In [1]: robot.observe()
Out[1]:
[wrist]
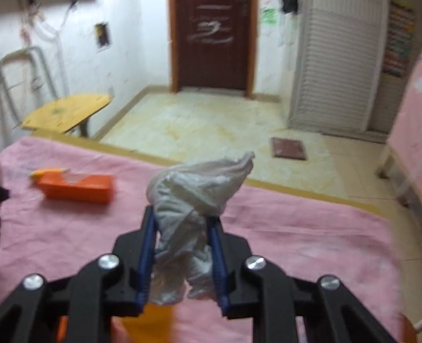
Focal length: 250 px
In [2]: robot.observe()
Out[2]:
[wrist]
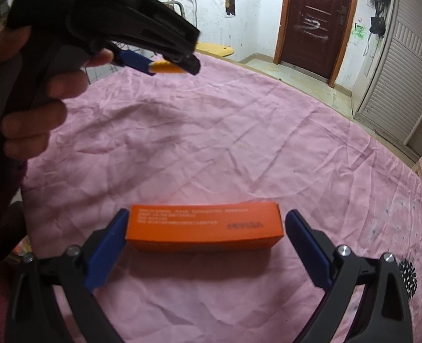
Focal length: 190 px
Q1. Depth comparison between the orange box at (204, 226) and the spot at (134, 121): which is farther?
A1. the spot at (134, 121)

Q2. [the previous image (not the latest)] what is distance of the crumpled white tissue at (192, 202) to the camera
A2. 0.11 meters

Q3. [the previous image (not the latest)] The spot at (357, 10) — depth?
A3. 1.38 meters

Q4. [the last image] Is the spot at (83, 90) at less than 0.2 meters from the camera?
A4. yes

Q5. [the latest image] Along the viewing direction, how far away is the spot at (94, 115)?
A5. 0.20 meters

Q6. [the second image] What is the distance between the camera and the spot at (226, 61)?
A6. 0.28 meters

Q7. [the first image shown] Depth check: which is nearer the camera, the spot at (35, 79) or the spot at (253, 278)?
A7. the spot at (253, 278)

